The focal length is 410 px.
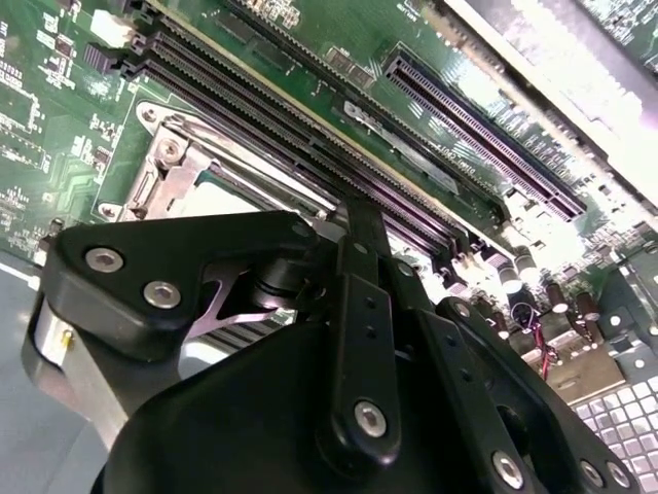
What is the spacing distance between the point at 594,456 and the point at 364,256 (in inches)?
2.66

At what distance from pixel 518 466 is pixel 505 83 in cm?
6.2

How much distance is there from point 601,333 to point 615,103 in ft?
0.51

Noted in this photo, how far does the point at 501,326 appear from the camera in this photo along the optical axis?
0.19 meters

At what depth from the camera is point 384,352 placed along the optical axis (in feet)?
0.26

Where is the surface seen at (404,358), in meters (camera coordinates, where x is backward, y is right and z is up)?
(-0.092, 0.017, -0.026)

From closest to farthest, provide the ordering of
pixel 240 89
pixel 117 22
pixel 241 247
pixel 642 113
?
pixel 642 113, pixel 241 247, pixel 117 22, pixel 240 89

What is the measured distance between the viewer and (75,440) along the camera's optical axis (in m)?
0.18

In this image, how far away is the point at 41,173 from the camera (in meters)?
0.17

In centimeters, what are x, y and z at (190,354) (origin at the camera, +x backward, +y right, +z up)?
(-24.0, -8.1, -6.5)

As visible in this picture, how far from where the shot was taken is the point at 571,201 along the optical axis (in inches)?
5.72

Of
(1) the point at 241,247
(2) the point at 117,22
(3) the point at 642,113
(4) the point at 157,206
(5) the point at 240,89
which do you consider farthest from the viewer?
(4) the point at 157,206

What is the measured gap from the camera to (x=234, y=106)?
0.477 feet

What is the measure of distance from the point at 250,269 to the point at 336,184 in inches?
2.52

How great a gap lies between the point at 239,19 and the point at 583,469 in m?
0.14

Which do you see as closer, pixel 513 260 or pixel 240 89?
pixel 240 89

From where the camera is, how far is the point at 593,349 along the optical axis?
18.4 centimetres

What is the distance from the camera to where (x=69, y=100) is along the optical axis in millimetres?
150

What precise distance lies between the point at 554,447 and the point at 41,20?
18.9 cm

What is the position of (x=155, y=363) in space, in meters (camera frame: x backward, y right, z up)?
(-0.073, -0.031, -0.022)

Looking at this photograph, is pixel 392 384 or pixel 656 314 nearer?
pixel 392 384

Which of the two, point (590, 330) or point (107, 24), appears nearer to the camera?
point (107, 24)

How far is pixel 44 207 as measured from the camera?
185mm
